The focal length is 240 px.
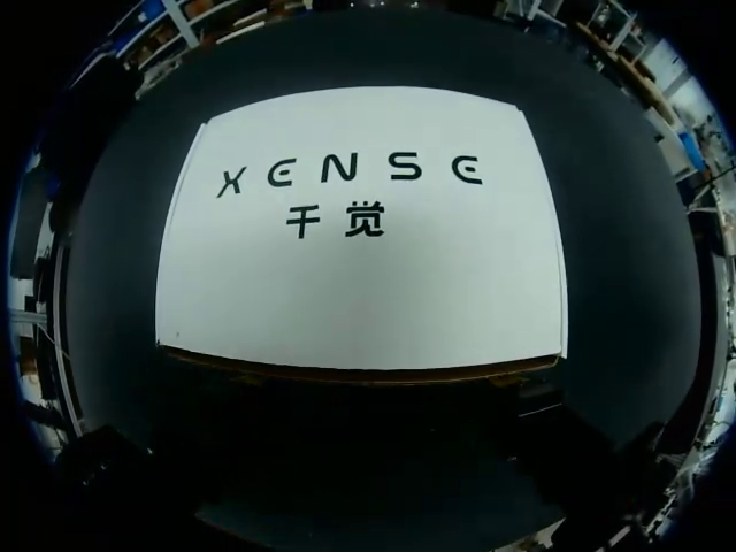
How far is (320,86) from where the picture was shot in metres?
0.155

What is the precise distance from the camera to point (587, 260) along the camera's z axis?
0.438 ft

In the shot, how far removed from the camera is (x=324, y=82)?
6.15 inches

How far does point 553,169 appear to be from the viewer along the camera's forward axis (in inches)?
5.64

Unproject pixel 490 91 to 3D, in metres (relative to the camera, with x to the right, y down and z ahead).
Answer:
(0.105, -0.181, 0.154)

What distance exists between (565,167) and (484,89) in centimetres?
10.3

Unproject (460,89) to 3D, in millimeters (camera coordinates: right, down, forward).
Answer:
(73, -173, 154)

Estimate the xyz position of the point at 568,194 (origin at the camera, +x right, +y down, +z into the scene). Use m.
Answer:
(0.153, -0.072, 0.140)

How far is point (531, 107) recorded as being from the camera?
15.3 cm

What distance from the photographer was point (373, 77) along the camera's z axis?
15.6cm

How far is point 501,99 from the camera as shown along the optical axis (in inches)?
6.01

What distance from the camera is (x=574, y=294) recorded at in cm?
13.0

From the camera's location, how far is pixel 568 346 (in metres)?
0.125
